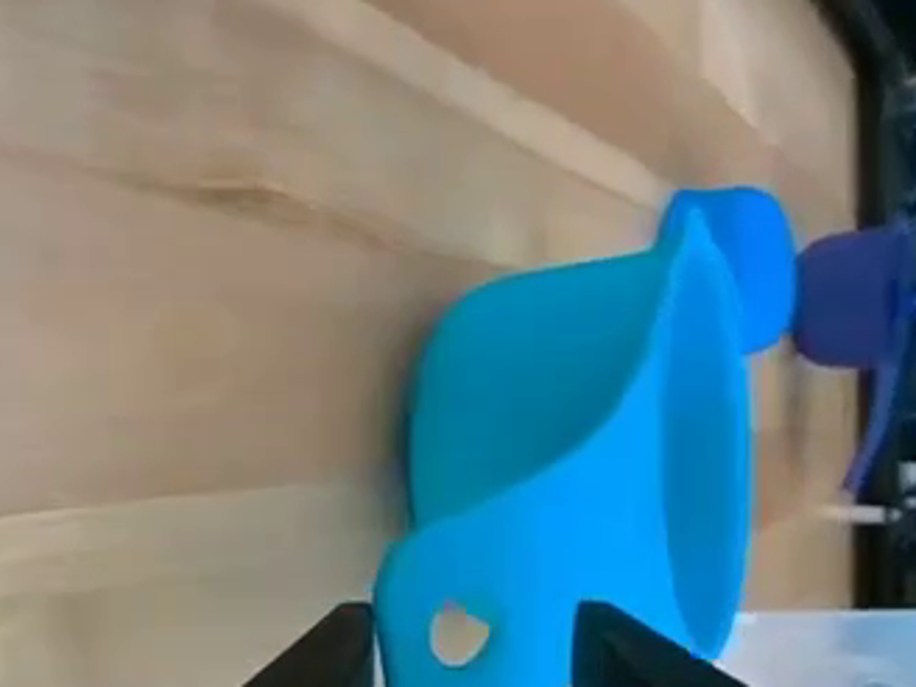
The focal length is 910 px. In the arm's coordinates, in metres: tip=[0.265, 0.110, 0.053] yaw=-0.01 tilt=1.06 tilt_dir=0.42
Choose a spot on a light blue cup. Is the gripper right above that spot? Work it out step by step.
Light blue cup: pixel (579, 417)
Where the gripper would land: (165, 609)
Offset right in the picture ~ 0.047 m
Offset up in the picture ~ 0.030 m
Picture right, in the arm's axes = (cos(yaw), sin(yaw)) = (cos(-0.01), sin(-0.01)) = (1.000, -0.010)
Picture up, in the arm's axes = (-sin(yaw), cos(yaw)) = (0.010, 1.000)
Move = offset right * picture right + offset up * picture up = 0.047 * (1.000, -0.010) + 0.030 * (0.010, 1.000) = (0.047, 0.030) m
Goal = tip + move = (0.265, 0.110) + (0.047, 0.030) = (0.312, 0.140) m
Length of the move = sqrt(0.047**2 + 0.030**2) = 0.056 m
Lined up (within 0.02 m)? 0.056 >= 0.02, so no
